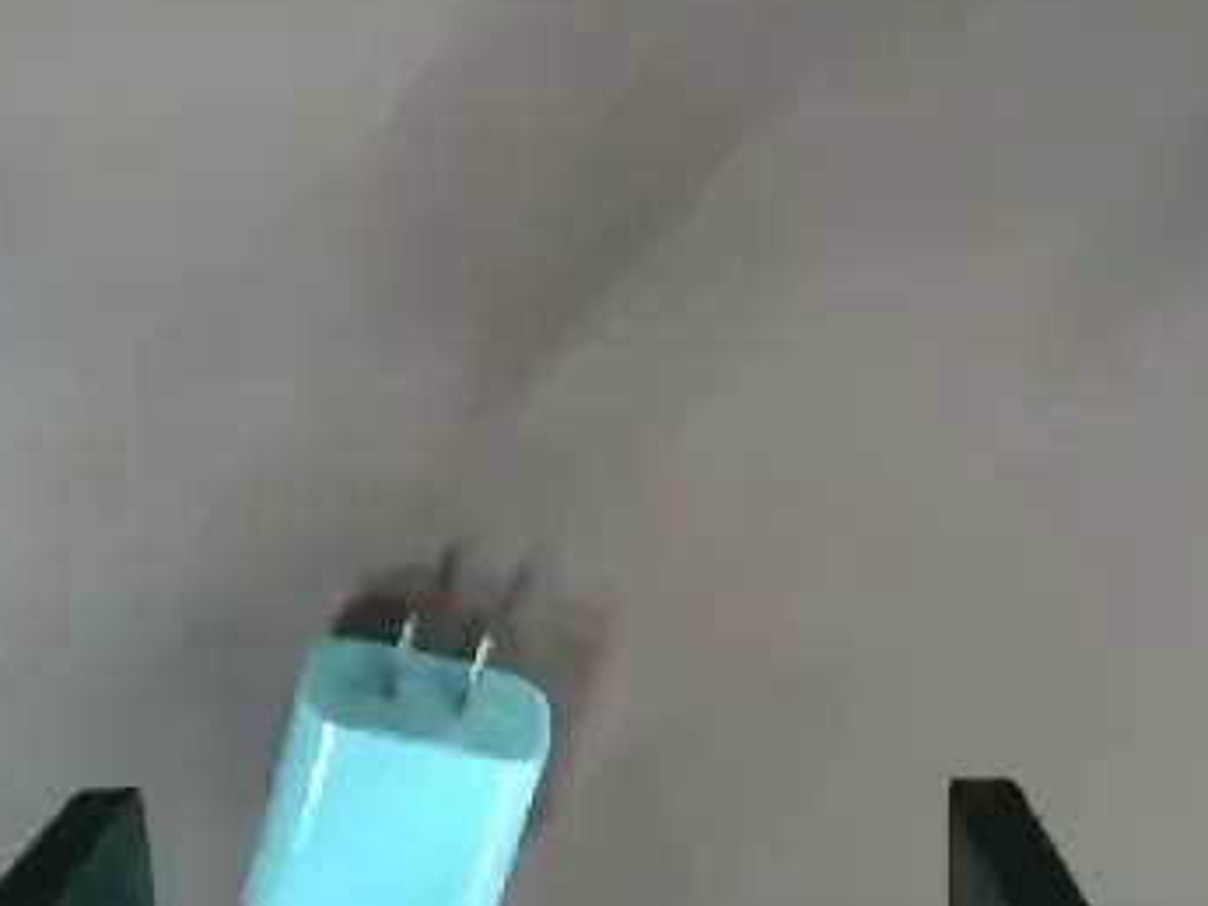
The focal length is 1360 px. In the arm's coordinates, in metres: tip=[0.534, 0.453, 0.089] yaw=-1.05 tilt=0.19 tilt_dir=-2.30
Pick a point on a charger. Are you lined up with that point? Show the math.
Charger: at (414, 750)
Where the gripper would land: (557, 491)
Gap right in the image ~ -0.024 m
Gap up in the image ~ -0.032 m
Image right, in the arm's axes = (cos(yaw), sin(yaw)) = (cos(-1.05), sin(-1.05)) = (0.498, -0.867)
Image up, in the arm's axes = (-sin(yaw), cos(yaw)) = (0.867, 0.498)
Move = gap right * image right + gap up * image up = -0.024 * (0.498, -0.867) + (-0.032) * (0.867, 0.498) = (-0.040, 0.005) m
Goal = tip + move = (0.534, 0.453) + (-0.040, 0.005) = (0.494, 0.458) m
Length of the move = sqrt((-0.040)**2 + 0.005**2) = 0.040 m
Lined up (within 0.02 m)? 0.040 >= 0.02, so no
